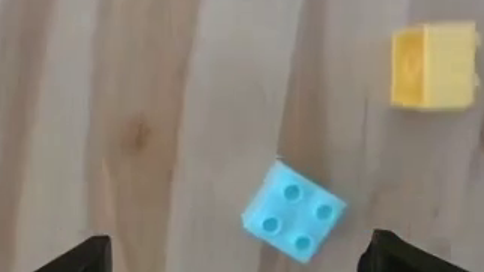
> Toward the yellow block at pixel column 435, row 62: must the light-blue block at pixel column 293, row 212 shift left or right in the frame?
Right
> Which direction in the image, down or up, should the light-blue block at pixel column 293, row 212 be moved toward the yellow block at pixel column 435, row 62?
Up
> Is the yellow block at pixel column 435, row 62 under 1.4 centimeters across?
No
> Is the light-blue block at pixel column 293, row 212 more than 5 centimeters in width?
No
